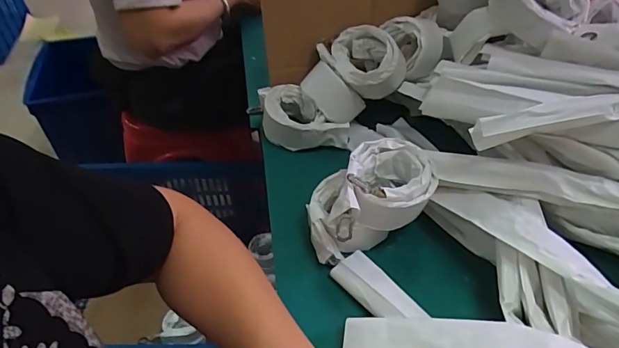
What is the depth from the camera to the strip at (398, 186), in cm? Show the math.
Edge pixels: (392, 138), (392, 230)
Physical size across the line of sight ~ 10.1 cm
Size in the image = 230 - 138 = 92 px
Focal length ~ 430 px
Depth = focal length * physical size / size in the image = 430 * 10.1 / 92 = 47.2 cm
